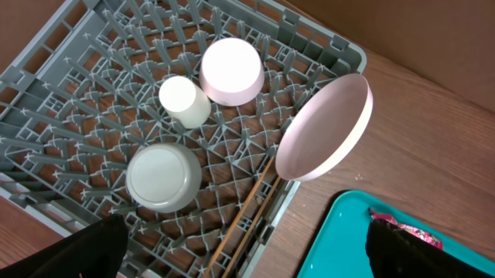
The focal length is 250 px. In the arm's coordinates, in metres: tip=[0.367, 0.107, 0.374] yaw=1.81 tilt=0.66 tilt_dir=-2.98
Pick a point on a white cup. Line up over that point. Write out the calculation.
White cup: at (164, 169)
Going straight down, the gripper lands at: (235, 198)
Gap right in the image ≈ -0.108 m
Gap up in the image ≈ 0.045 m
Image right, in the arm's axes = (cos(yaw), sin(yaw)) = (cos(1.81), sin(1.81)) = (-0.237, 0.972)
Image up, in the arm's axes = (-sin(yaw), cos(yaw)) = (-0.972, -0.237)
Move = gap right · image right + gap up · image up = -0.108 · (-0.237, 0.972) + 0.045 · (-0.972, -0.237) = (-0.018, -0.116) m
Goal = tip + move = (0.367, 0.107) + (-0.018, -0.116) = (0.349, -0.009) m
Length of the move = √((-0.018)² + (-0.116)²) = 0.117 m
Lined up before the move (within 0.02 m)? 0.117 ≥ 0.02, so no
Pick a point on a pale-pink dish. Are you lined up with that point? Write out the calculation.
Pale-pink dish: at (230, 72)
Going straight down, the gripper lands at: (235, 198)
Gap right in the image ≈ -0.012 m
Gap up in the image ≈ 0.206 m
Image right, in the arm's axes = (cos(yaw), sin(yaw)) = (cos(1.81), sin(1.81)) = (-0.237, 0.972)
Image up, in the arm's axes = (-sin(yaw), cos(yaw)) = (-0.972, -0.237)
Move = gap right · image right + gap up · image up = -0.012 · (-0.237, 0.972) + 0.206 · (-0.972, -0.237) = (-0.197, -0.060) m
Goal = tip + move = (0.367, 0.107) + (-0.197, -0.060) = (0.170, 0.047) m
Length of the move = √((-0.197)² + (-0.060)²) = 0.206 m
Lined up (within 0.02 m)? 0.206 ≥ 0.02, so no
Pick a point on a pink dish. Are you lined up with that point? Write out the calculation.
Pink dish: at (326, 130)
Going straight down, the gripper lands at: (235, 198)
Gap right in the image ≈ 0.137 m
Gap up in the image ≈ 0.107 m
Image right, in the arm's axes = (cos(yaw), sin(yaw)) = (cos(1.81), sin(1.81)) = (-0.237, 0.972)
Image up, in the arm's axes = (-sin(yaw), cos(yaw)) = (-0.972, -0.237)
Move = gap right · image right + gap up · image up = 0.137 · (-0.237, 0.972) + 0.107 · (-0.972, -0.237) = (-0.136, 0.108) m
Goal = tip + move = (0.367, 0.107) + (-0.136, 0.108) = (0.231, 0.215) m
Length of the move = √((-0.136)² + 0.108²) = 0.174 m
Lined up (within 0.02 m)? 0.174 ≥ 0.02, so no
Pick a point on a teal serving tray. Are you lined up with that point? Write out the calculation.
Teal serving tray: at (337, 259)
Going straight down, the gripper lands at: (235, 198)
Gap right in the image ≈ 0.187 m
Gap up in the image ≈ -0.108 m
Image right, in the arm's axes = (cos(yaw), sin(yaw)) = (cos(1.81), sin(1.81)) = (-0.237, 0.972)
Image up, in the arm's axes = (-sin(yaw), cos(yaw)) = (-0.972, -0.237)
Move = gap right · image right + gap up · image up = 0.187 · (-0.237, 0.972) + (-0.108) · (-0.972, -0.237) = (0.061, 0.207) m
Goal = tip + move = (0.367, 0.107) + (0.061, 0.207) = (0.428, 0.314) m
Length of the move = √(0.061² + 0.207²) = 0.216 m
Lined up (within 0.02 m)? 0.216 ≥ 0.02, so no
